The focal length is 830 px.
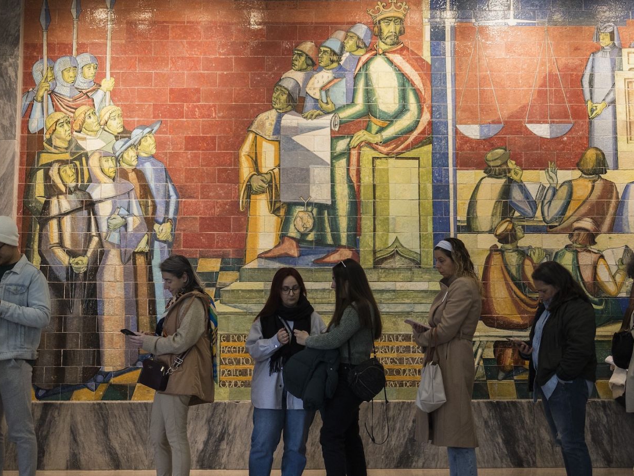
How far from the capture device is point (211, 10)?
8.04 meters

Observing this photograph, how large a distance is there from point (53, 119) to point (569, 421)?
17.9ft

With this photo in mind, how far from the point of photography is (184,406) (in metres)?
5.35

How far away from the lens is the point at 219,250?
7751mm

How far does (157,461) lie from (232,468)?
2.15 meters

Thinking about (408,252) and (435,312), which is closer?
(435,312)

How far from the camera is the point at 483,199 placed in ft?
25.1

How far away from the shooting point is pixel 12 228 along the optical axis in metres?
5.64

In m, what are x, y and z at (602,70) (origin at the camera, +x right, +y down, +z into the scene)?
(2.74, -1.61, 7.77)

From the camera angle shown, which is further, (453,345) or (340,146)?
(340,146)

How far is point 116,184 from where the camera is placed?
7846mm

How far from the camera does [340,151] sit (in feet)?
25.5

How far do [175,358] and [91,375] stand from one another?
102 inches

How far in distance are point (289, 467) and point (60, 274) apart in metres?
3.47

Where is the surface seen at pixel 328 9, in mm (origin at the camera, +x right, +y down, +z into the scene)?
(117, -2199, 7965)

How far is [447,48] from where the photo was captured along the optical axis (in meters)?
7.87

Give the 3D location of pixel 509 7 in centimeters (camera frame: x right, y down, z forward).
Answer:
(187, -224, 791)

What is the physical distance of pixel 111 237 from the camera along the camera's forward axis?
307 inches

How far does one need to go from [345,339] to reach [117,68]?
166 inches

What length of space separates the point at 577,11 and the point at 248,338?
15.6 ft

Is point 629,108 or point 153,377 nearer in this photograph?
point 153,377
